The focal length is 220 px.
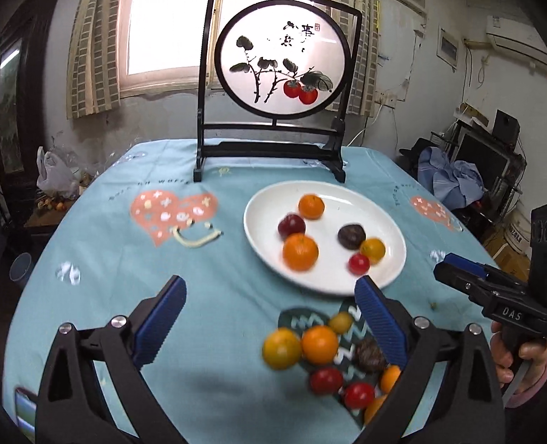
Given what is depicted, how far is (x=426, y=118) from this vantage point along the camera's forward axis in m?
1.107

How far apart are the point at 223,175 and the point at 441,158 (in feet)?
4.055

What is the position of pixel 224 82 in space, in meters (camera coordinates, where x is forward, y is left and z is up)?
(0.407, 0.110, 0.312)

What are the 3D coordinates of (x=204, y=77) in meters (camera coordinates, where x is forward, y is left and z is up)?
(0.366, 0.144, 0.303)

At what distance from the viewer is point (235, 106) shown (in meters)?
0.966

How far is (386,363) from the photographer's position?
167mm

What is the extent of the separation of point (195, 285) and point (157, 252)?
7.8 cm

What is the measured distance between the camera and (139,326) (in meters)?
0.065

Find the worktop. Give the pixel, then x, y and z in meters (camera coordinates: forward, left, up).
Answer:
[103, 310], at (0.181, 0.197, -0.105)

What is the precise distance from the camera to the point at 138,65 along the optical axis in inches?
30.61

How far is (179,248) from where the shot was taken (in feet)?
0.916

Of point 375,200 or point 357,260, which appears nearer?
point 357,260

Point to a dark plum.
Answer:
(292, 226)

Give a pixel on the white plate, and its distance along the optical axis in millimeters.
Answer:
[383,218], 358 millimeters

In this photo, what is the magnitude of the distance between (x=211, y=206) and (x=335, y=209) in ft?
0.750

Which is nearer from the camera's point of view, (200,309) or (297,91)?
(200,309)

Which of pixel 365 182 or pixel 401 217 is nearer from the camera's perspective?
pixel 401 217

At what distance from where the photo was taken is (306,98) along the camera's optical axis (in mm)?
431

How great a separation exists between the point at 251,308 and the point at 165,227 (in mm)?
182

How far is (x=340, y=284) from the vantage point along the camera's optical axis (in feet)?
0.856

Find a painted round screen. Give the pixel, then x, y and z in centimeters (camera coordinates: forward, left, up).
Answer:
(283, 62), at (38.1, -2.3, 34.6)
